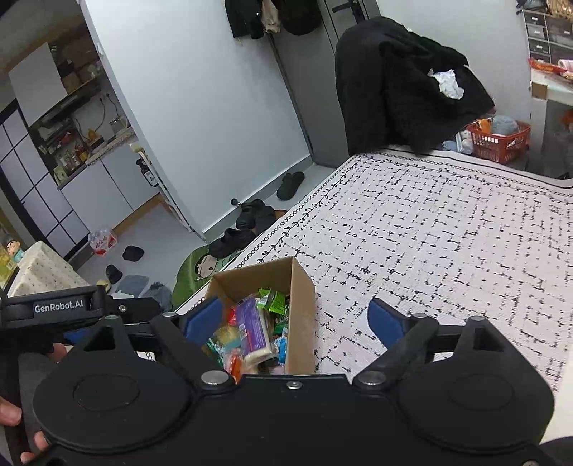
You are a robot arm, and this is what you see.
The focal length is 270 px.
### Let me know the depth of the surface at [154, 381]. I need it in millimeters. Return JSON.
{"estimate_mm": 50}

### Distance of the surface at [112, 196] relative to the surface at [480, 208], in millimeters? Return JSON.
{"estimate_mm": 2674}

### what depth is the surface at [112, 196] at
I need it in millimeters. Return JSON.
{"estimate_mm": 2084}

